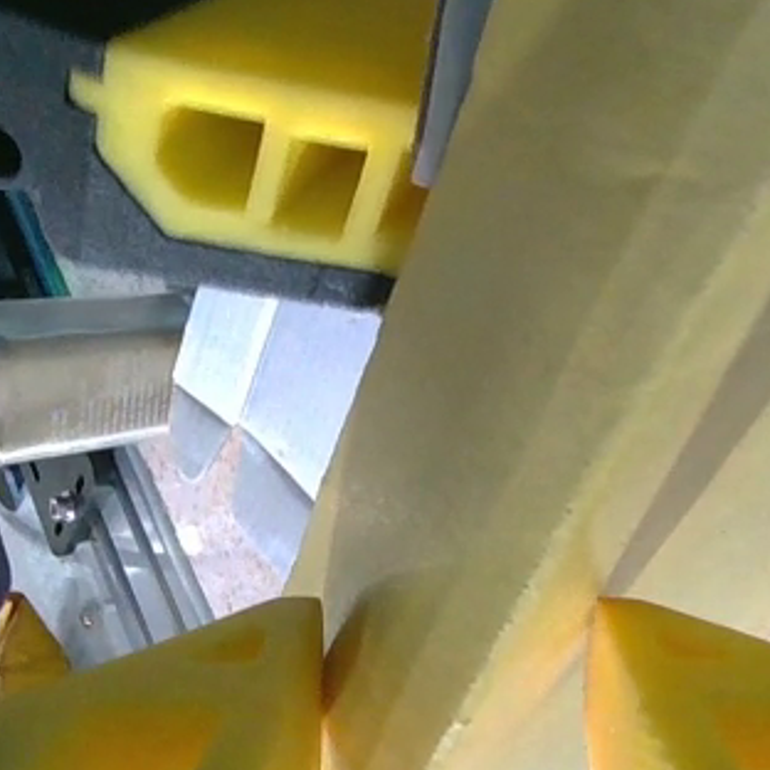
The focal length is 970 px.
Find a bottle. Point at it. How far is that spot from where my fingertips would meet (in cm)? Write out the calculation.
Where the fingertips would meet: pixel (457, 647), depth ≈ 9.3 cm
Bottle: pixel (13, 378), depth ≈ 29.0 cm
Ahead = object depth - fingertip depth = 29.0 - 9.3 = 19.7 cm
Right of the fingertips ≈ -13.1 cm
Down from the fingertips ≈ -0.7 cm
Total distance = √(ahead² + right² + down²) = √(19.7² + (-13.1)² + (-0.7)²) = 23.7 cm
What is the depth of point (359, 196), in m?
0.098
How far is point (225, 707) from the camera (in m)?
0.070
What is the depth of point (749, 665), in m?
0.074
